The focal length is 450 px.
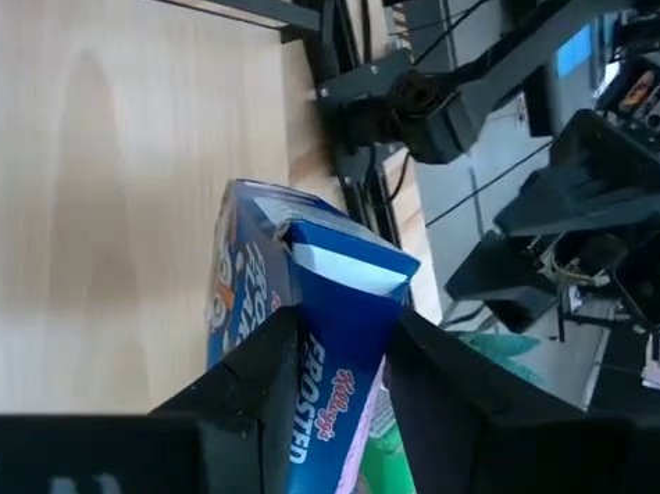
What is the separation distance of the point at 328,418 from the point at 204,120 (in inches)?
7.52

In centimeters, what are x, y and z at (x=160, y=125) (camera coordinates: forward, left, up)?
(21.8, 8.5, 6.1)

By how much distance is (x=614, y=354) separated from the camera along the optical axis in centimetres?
481.7

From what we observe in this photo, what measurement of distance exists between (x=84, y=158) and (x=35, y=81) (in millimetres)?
35

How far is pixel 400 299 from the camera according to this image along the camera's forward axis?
102 millimetres

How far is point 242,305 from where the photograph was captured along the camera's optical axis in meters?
0.130

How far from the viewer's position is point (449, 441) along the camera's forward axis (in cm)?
7.0

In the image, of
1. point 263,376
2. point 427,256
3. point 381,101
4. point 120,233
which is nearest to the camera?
point 263,376

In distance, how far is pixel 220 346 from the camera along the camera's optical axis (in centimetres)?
15.0

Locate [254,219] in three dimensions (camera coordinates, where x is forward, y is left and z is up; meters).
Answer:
(0.124, 0.021, 0.007)

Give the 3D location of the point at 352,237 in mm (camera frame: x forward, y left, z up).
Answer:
(102, -5, 2)

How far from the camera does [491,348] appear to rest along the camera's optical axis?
544mm

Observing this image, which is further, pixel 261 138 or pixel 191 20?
pixel 261 138

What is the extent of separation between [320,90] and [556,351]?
15.339 feet

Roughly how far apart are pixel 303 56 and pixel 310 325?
48.4cm

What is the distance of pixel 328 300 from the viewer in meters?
0.093

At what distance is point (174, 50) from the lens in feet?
0.727

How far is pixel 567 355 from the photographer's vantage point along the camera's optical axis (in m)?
4.686

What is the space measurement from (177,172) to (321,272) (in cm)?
15.9

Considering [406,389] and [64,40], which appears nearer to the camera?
[406,389]

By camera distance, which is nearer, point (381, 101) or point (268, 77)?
point (268, 77)

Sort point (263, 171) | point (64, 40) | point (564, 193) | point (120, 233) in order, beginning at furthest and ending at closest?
1. point (263, 171)
2. point (564, 193)
3. point (120, 233)
4. point (64, 40)

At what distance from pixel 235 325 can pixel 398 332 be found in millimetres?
60
